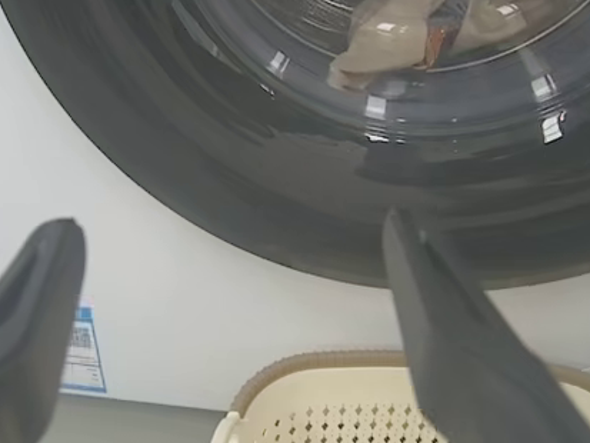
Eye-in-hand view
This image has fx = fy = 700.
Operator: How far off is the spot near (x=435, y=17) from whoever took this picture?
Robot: About 440 mm.
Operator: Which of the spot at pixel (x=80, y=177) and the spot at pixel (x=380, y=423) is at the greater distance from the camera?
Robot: The spot at pixel (x=380, y=423).
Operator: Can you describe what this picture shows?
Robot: Two dark gripper fingers reach toward the round, dark-rimmed door of a white washing machine with some pale items visible behind the glass, and a cream basket with holes sits below.
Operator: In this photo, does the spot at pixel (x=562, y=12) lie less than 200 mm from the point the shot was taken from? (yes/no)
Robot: No.
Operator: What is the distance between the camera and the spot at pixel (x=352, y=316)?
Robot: About 528 mm.
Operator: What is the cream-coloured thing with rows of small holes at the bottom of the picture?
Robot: A plastic basket
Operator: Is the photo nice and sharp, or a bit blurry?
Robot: It is somewhat soft and blurry, especially around the gripper fingers.
